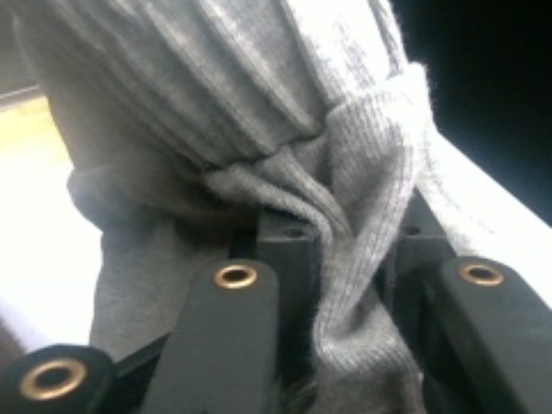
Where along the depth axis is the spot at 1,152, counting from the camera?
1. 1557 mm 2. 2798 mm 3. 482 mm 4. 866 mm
3
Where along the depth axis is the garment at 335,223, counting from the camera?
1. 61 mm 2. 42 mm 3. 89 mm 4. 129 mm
3
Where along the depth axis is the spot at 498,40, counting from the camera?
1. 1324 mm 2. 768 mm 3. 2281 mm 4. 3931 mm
2
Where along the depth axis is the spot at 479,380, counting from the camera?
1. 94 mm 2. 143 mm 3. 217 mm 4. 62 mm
4
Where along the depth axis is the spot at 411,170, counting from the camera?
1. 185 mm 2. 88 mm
2
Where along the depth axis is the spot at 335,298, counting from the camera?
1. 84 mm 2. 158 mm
1
